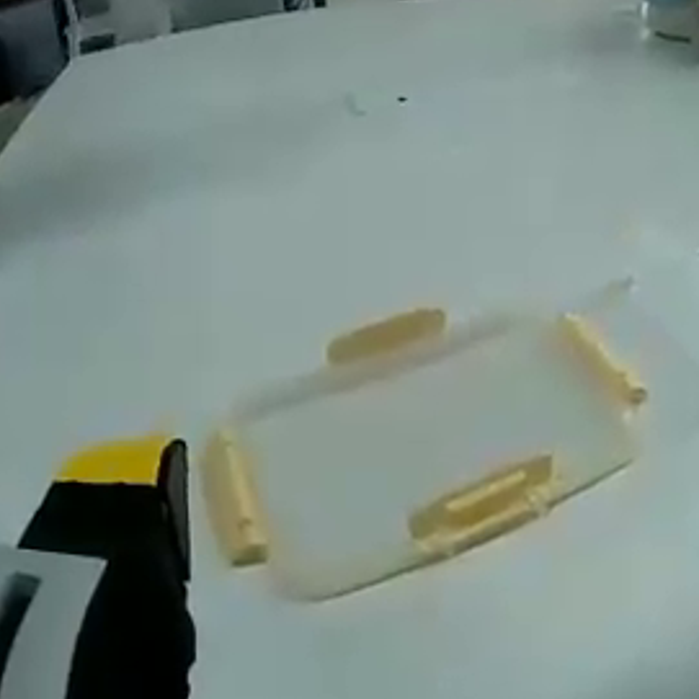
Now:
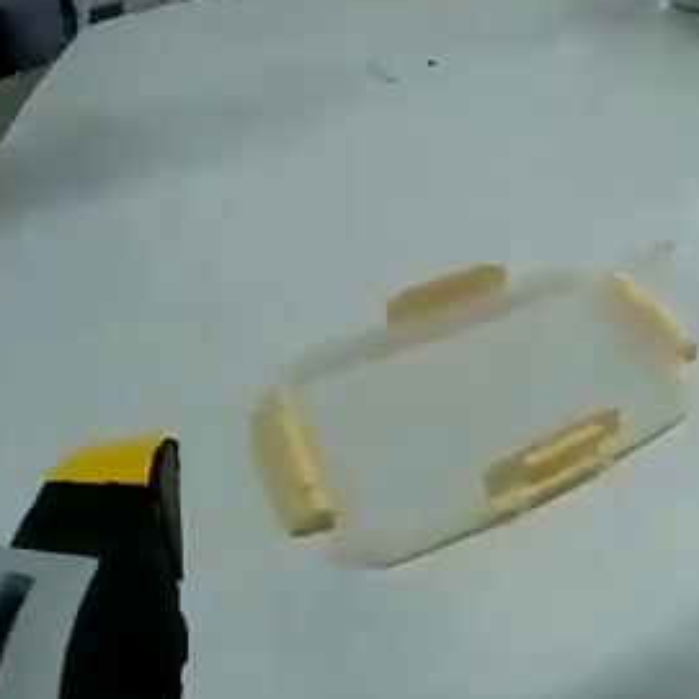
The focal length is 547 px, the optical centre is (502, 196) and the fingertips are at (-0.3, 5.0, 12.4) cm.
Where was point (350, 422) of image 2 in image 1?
[288, 461]
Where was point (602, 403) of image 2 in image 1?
[534, 450]
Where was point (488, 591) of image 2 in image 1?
[424, 629]
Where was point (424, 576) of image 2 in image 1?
[356, 611]
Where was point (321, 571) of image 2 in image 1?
[257, 602]
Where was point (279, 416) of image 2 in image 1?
[224, 452]
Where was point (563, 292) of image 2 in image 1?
[500, 336]
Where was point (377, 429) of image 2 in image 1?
[315, 468]
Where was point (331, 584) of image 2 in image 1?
[266, 615]
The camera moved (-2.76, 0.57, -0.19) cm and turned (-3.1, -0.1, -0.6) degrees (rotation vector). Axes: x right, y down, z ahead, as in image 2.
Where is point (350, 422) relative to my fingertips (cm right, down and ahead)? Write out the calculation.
Same point in image 1: (288, 461)
Lens distortion: too large to triangulate
Estimated depth: about 21.9 cm
Right of the camera: about -6.7 cm
Down from the camera: about 9.9 cm
Offset = (right, down, depth) - fingertips = (-6.7, 9.9, 21.9) - (-0.3, 5.0, 12.4) = (-6.4, 4.9, 9.5) cm
If I closed now, would that point be between the fingertips? no
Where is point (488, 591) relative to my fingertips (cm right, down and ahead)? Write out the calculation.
Same point in image 1: (424, 629)
Lens distortion: too large to triangulate
Estimated depth: about 16.0 cm
Right of the camera: about -0.5 cm
Down from the camera: about 14.3 cm
Offset = (right, down, depth) - fingertips = (-0.5, 14.3, 16.0) - (-0.3, 5.0, 12.4) = (-0.2, 9.3, 3.6) cm
If I closed now, would that point be between the fingertips? no
